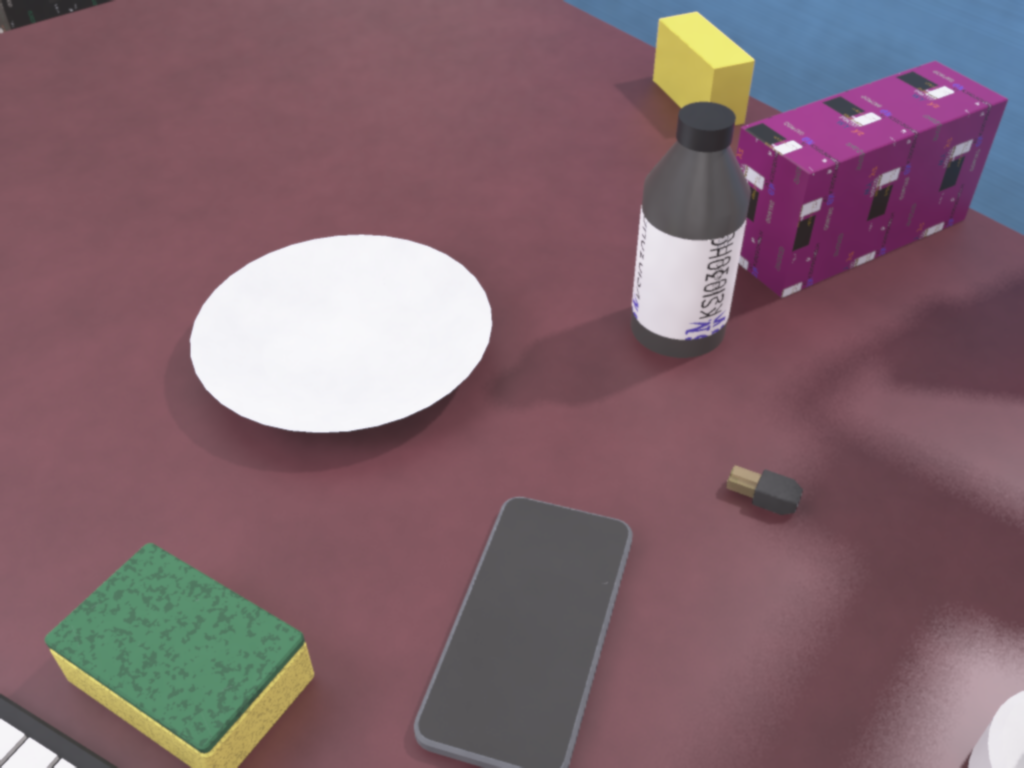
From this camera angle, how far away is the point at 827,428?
0.58 meters

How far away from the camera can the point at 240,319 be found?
63.0cm

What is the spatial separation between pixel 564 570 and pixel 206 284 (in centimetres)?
32.7

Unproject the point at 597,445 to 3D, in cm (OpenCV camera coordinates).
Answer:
(4.8, 3.4, 56.9)

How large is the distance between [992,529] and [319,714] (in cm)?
34.7

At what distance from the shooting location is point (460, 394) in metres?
0.60

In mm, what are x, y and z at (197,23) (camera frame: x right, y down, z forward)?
(-293, -336, 954)

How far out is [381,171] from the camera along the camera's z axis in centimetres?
77.1

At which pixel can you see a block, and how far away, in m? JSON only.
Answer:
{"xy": [701, 64], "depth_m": 0.786}

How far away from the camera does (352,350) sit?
0.62 meters

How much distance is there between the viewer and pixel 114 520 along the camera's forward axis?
53.4 cm

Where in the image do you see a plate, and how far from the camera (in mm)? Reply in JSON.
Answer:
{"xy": [341, 333], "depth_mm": 632}

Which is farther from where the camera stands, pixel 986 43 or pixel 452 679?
pixel 986 43

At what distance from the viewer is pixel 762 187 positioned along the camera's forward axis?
25.02 inches

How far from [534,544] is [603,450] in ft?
0.27

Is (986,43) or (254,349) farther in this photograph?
(986,43)

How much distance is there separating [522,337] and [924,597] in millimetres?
272

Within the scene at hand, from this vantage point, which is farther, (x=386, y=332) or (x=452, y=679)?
(x=386, y=332)

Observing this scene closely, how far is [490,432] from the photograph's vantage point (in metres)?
0.58
